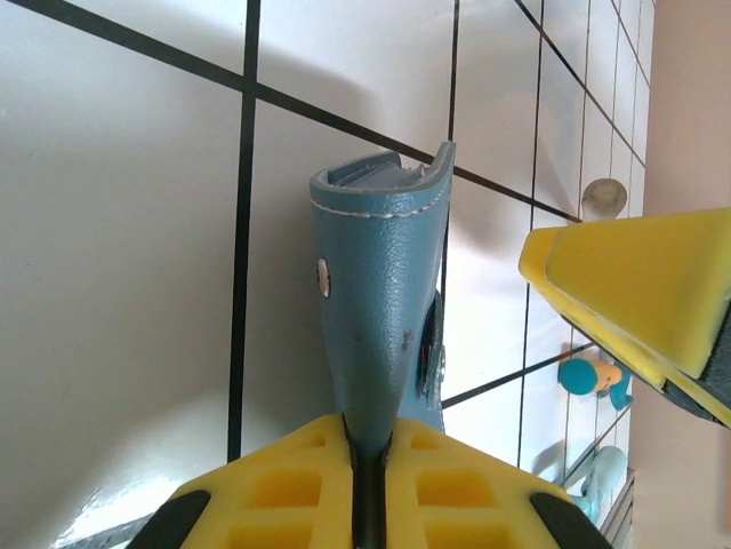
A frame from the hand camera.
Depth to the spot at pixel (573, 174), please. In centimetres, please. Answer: I'd say 32.5 cm.
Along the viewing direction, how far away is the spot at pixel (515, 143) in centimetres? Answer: Approximately 24.0 cm.
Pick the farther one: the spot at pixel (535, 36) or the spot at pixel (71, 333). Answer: The spot at pixel (535, 36) is the more distant one.
